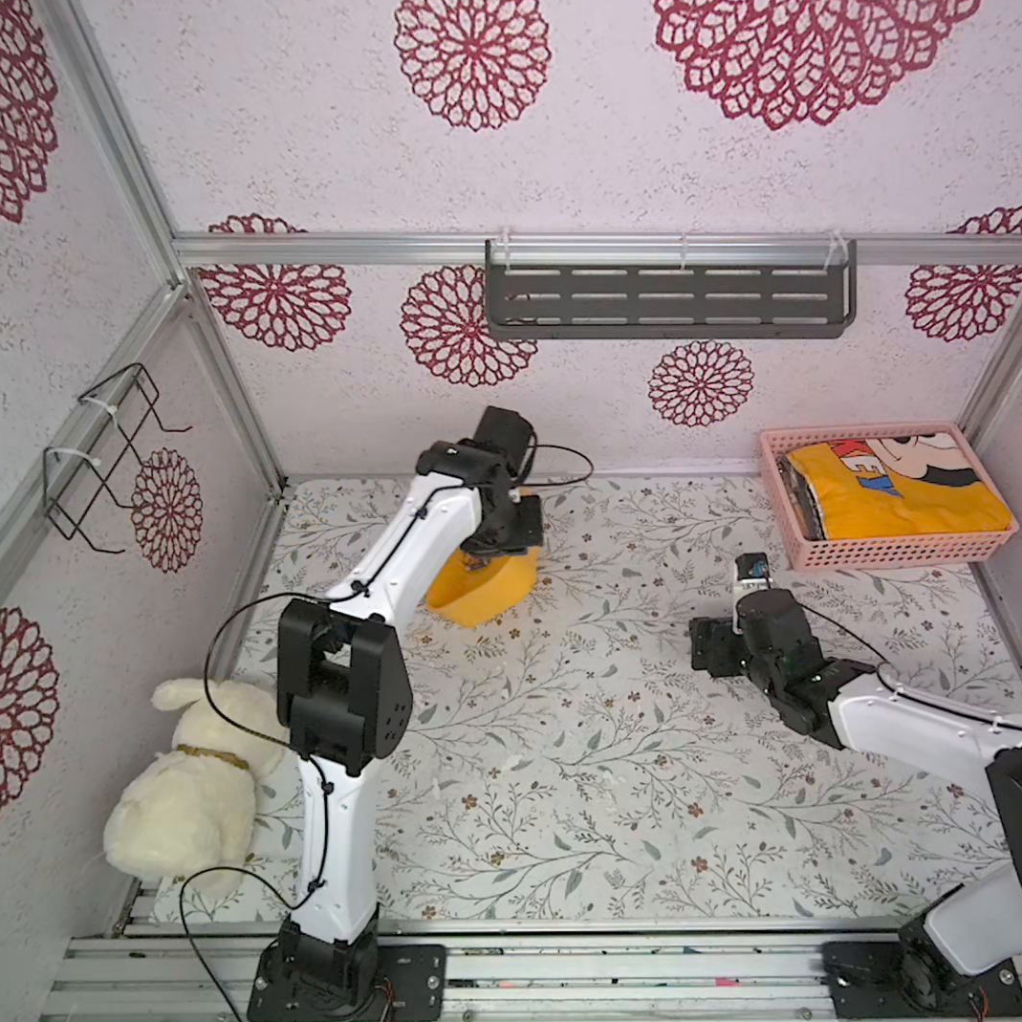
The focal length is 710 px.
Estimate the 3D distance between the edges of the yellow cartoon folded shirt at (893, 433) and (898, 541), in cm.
21.6
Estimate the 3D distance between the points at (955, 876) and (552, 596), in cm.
62.6
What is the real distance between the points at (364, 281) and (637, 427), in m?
0.487
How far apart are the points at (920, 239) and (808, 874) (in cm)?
82.7
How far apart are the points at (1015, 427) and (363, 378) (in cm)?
102.6
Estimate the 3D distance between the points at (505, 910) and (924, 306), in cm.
100.6
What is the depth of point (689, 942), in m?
0.793
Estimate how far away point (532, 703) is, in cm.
96.9
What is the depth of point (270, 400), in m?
1.155
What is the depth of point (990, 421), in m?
1.157
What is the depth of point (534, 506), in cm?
86.8
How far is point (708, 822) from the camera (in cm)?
86.9
